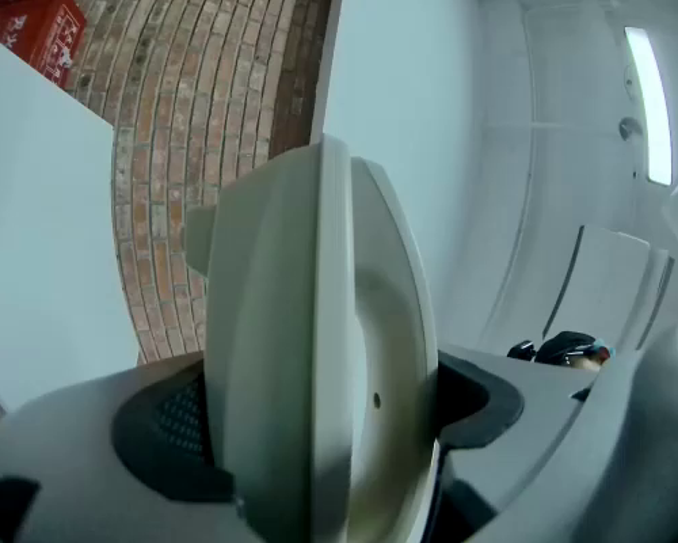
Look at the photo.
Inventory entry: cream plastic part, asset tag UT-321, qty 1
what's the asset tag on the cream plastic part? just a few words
Asset tag UT-321
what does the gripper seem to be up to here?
It seems to be holding or moving a pale cream object.
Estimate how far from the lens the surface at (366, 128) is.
685 millimetres
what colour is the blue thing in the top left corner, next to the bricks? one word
Red
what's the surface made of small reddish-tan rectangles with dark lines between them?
It's brickwork, or a brick-patterned surface.
